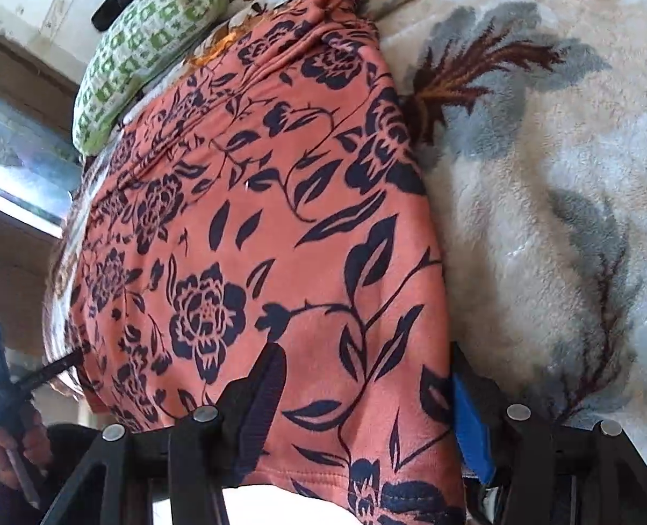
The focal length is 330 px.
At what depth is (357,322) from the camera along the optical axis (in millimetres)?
128

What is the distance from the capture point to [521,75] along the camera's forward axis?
0.126 m

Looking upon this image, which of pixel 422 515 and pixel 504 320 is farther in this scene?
pixel 504 320

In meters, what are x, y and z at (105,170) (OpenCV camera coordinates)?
(-0.493, -0.200, 0.600)

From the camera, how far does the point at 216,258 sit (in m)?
0.193

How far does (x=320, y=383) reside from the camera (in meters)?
0.128

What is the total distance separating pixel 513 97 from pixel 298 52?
181 mm

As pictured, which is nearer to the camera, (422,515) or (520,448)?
(520,448)

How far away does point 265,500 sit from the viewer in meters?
0.147

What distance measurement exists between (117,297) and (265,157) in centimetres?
19.7

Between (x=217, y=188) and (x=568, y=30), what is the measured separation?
25.8 cm

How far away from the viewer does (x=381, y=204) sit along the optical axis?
13.8cm

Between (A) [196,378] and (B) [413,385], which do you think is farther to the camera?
(A) [196,378]

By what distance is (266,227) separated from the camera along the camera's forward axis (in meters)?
0.174

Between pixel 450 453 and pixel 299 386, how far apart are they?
6.8 centimetres

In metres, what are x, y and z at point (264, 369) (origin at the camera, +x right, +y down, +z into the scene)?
(-0.019, 0.034, 0.100)

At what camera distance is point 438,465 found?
0.280ft

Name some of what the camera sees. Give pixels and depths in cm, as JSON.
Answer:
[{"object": "green patterned pillow", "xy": [147, 44], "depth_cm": 48.5}]
